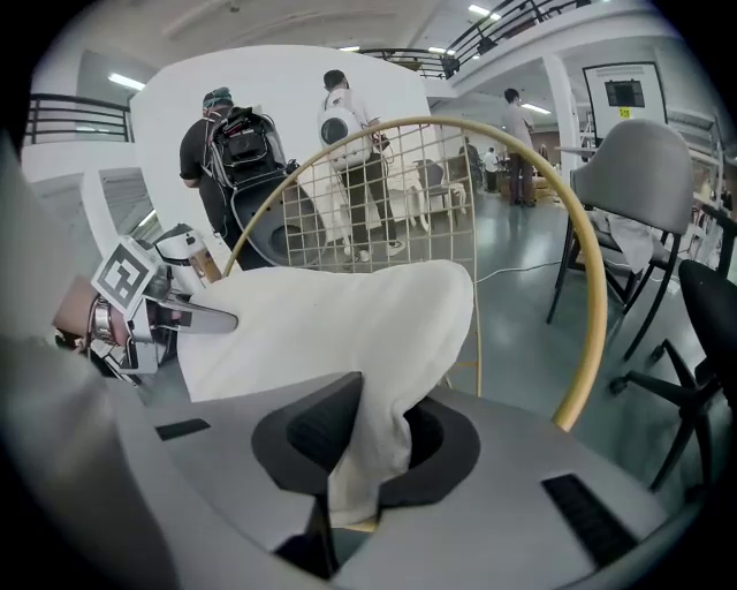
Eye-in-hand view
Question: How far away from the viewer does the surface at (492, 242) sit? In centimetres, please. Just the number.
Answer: 132.0

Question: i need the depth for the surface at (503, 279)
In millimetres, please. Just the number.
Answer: 911

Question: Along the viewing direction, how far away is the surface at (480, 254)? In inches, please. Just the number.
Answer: 48.3

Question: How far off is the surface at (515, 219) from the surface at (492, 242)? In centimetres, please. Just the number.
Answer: 86.9

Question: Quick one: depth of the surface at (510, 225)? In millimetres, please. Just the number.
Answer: 1548

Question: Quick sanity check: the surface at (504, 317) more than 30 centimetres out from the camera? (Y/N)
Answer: Y.

